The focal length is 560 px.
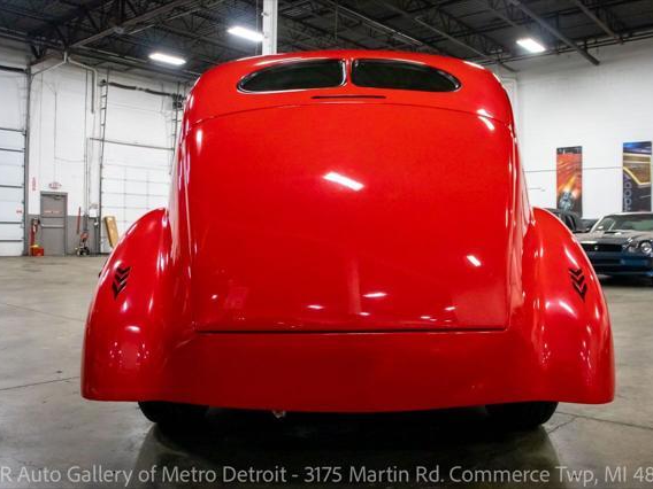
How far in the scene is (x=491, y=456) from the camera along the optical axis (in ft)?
6.85

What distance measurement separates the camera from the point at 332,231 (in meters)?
1.71

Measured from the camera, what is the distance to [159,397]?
1718 mm

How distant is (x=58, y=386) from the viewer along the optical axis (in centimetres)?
310

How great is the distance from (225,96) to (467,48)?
56.6 feet

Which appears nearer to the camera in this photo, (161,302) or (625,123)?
(161,302)

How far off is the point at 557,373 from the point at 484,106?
969mm

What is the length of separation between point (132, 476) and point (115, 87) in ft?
64.7

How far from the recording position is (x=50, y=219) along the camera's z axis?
715 inches

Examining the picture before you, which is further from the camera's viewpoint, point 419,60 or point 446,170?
point 419,60

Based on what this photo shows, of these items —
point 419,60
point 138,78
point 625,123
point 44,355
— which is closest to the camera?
point 419,60

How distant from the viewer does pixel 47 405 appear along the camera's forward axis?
274 centimetres

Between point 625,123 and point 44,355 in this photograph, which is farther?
point 625,123

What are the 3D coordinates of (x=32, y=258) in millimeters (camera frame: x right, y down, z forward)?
(-8228, 403, 15931)

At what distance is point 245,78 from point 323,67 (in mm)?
306

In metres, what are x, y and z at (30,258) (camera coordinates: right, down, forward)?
(-8.28, 0.40, 15.92)

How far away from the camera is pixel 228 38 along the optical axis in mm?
18084

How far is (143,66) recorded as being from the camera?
19.1 m

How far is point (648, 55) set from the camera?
665 inches

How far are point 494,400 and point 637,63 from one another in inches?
745

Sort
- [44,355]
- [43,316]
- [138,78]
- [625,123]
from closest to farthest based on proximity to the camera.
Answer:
[44,355] < [43,316] < [625,123] < [138,78]

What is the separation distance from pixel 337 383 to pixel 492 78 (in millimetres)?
1361

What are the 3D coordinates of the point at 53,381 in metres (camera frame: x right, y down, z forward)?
(-1.53, 0.77, 3.19)
